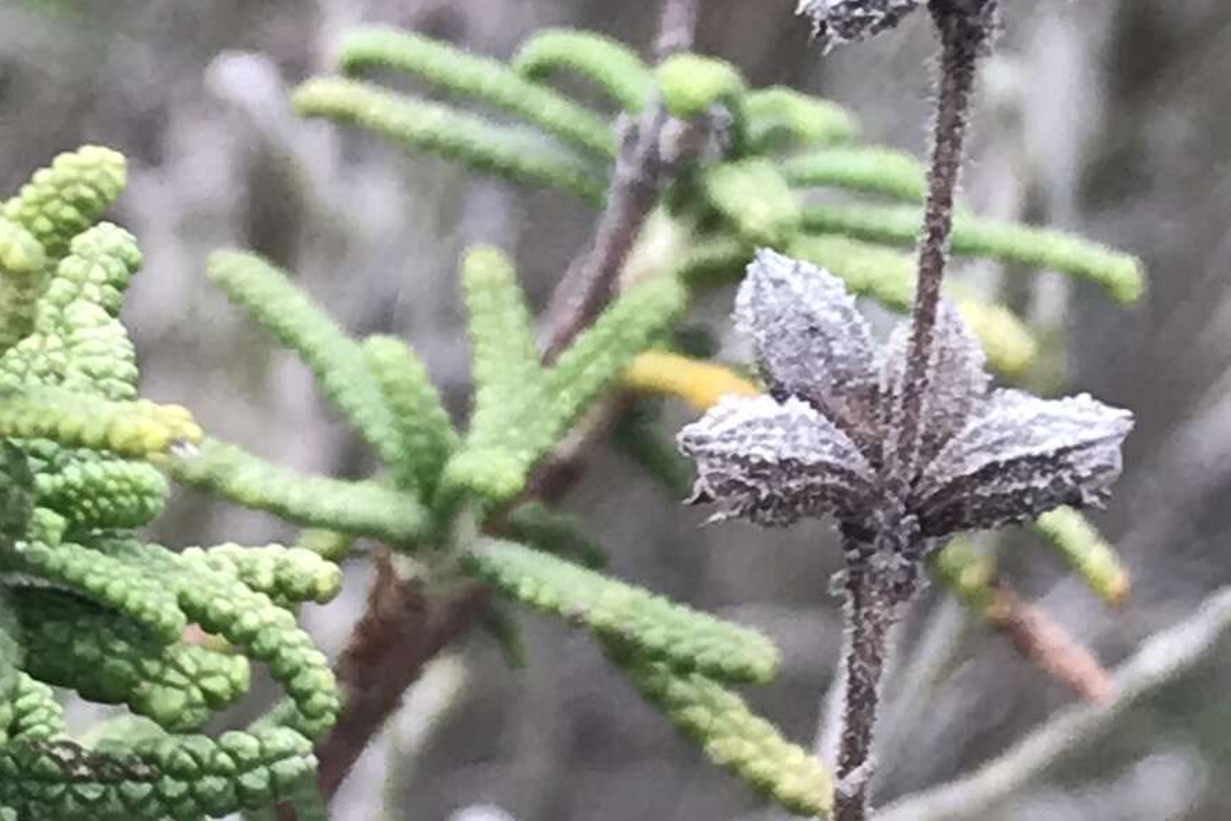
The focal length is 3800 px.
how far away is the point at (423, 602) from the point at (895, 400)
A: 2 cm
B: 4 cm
B: 4 cm
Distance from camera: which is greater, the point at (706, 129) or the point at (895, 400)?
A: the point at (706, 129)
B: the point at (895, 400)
A: the point at (706, 129)
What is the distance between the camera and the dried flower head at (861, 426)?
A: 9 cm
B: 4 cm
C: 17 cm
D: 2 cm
C: 17 cm
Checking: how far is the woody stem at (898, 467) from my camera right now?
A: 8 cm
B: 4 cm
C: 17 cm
C: 17 cm
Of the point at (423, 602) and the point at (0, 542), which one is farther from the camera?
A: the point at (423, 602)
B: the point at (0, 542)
A: the point at (423, 602)
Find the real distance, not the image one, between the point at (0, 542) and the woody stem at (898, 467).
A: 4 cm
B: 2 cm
A: 4 cm
